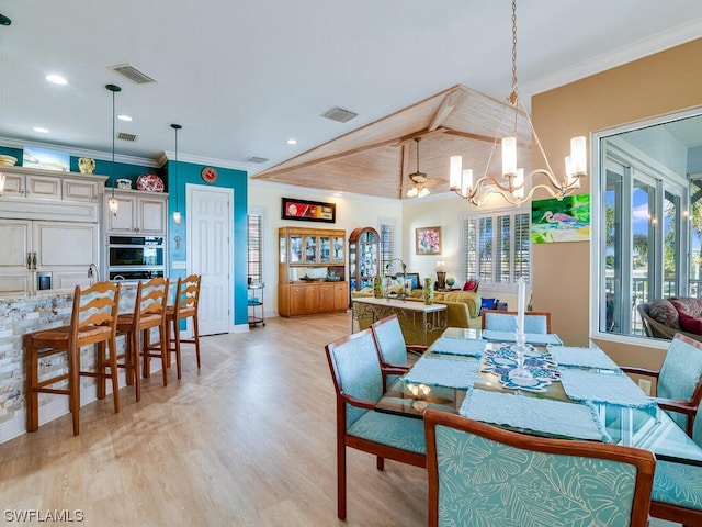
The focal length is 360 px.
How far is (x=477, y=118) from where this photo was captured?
167 inches

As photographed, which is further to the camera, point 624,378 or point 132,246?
point 132,246

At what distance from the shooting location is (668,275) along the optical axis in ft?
10.3

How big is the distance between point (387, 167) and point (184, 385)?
191 inches

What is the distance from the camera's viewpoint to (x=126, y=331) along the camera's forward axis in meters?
3.40

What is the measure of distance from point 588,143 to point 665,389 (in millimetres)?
2069

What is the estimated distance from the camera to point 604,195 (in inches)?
123

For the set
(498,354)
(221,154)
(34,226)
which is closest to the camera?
(498,354)

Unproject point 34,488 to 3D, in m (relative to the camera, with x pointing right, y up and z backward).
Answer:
(-1.79, -1.27, -2.05)

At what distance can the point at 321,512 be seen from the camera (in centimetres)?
186

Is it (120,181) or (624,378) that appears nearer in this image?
(624,378)

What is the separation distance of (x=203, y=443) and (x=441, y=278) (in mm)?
6622

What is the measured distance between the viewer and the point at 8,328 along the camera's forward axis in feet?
8.45

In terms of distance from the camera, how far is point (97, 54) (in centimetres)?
285

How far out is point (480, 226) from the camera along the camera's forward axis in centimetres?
845

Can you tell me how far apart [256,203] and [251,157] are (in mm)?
1889

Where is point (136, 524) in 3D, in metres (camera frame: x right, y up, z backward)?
(-1.05, -1.28, -1.78)

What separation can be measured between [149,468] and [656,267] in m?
4.23

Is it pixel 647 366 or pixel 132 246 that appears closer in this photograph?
pixel 647 366

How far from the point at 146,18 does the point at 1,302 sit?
2.18 m

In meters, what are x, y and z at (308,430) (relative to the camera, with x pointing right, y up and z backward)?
(-0.32, -1.26, -2.73)

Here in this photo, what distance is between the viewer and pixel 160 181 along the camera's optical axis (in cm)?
554

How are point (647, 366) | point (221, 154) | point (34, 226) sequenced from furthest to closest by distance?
point (221, 154), point (34, 226), point (647, 366)
